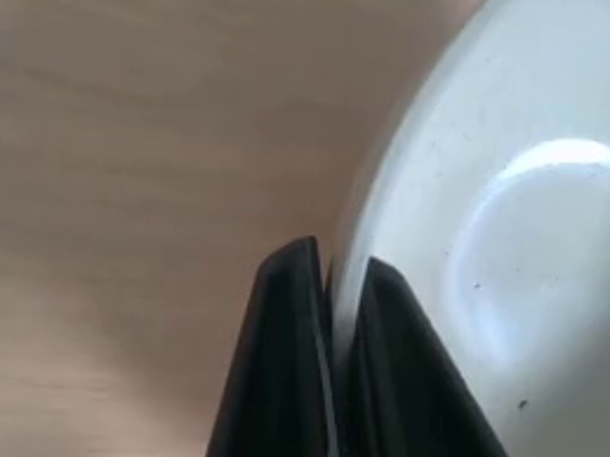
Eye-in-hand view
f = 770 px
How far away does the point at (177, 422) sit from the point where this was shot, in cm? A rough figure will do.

16

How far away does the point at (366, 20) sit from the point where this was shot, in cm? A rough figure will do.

21

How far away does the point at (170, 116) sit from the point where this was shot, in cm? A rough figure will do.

18

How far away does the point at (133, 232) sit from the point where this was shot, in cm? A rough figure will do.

16

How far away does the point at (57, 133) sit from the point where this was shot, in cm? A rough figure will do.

16

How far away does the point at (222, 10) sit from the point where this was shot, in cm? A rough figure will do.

19

